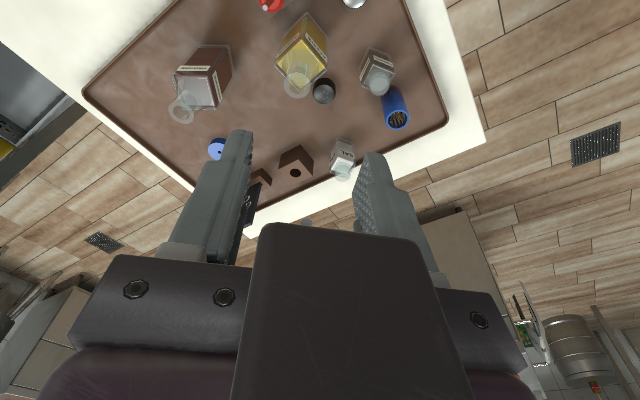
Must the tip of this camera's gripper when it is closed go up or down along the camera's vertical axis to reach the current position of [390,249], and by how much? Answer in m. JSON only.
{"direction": "down", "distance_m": 0.027}

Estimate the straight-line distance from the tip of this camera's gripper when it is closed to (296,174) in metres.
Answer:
0.341

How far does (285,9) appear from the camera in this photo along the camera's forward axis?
359 millimetres

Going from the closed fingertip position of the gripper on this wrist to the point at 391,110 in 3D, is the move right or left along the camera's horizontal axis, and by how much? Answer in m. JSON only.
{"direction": "right", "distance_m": 0.095}

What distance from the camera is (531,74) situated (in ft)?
4.180

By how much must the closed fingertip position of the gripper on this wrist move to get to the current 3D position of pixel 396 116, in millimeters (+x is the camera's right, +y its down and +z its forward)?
(105, -89, 236)

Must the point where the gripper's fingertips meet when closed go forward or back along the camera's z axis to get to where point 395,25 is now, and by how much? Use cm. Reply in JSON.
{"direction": "forward", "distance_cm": 21.1}

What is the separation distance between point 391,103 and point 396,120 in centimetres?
2.7

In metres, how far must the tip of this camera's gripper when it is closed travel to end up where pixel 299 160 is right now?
0.314

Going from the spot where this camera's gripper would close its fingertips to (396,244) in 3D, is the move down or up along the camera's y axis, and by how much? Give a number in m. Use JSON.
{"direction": "down", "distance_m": 0.026}

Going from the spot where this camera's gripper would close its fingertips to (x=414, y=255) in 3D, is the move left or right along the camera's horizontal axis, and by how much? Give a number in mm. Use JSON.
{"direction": "right", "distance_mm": 24}

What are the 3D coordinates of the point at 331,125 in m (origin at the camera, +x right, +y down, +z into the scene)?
(0.018, -0.114, 0.468)

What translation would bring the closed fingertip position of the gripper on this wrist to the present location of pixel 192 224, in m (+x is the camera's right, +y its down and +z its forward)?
(-0.031, 0.025, -0.065)

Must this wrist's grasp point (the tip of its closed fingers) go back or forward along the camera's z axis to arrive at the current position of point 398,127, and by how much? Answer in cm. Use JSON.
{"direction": "forward", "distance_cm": 23.4}

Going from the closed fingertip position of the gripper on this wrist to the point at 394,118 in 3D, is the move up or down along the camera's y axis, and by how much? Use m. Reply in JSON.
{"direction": "up", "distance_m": 0.086}

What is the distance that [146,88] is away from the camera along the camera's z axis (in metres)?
0.434

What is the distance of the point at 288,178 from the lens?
0.493m

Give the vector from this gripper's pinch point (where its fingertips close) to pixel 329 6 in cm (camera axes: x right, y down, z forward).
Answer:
(1.8, -20.7, 19.9)

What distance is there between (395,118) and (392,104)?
0.093 ft

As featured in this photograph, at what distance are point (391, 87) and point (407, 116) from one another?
0.200 ft
